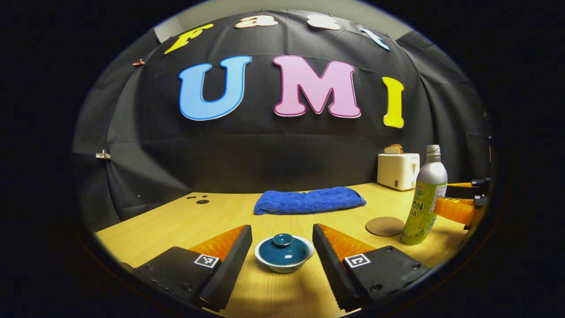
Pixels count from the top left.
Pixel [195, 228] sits 25.0 centimetres from the camera.
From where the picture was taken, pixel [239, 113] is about 47.9 centimetres away.
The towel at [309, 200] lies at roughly 39.1 centimetres from the camera.
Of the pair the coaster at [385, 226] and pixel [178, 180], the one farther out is pixel [178, 180].
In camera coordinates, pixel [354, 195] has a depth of 37.3 centimetres.
